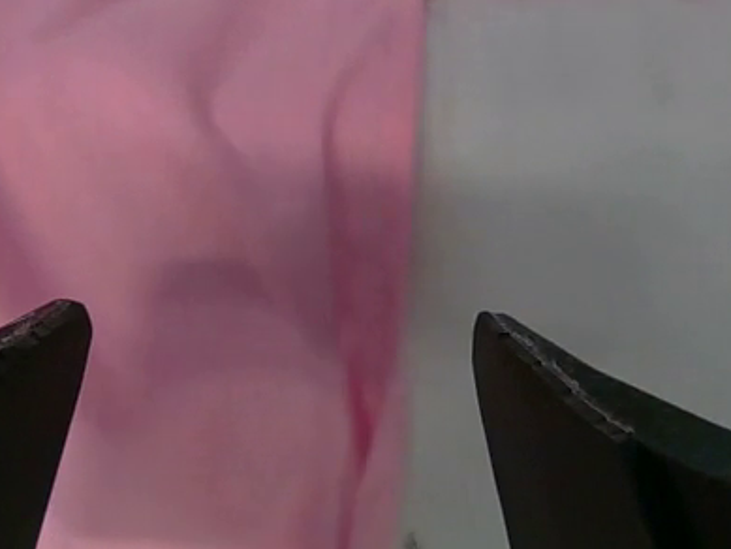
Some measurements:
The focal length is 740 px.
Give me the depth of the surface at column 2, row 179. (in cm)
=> I'd say 17.7 cm.
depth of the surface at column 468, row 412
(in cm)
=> Maybe 19.0 cm.
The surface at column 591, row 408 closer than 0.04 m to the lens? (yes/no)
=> No.
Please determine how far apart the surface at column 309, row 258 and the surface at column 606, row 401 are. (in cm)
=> roughly 10.3 cm
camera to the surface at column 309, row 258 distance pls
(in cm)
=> I'd say 18.8 cm.
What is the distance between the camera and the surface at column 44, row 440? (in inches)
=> The depth is 5.0 in.
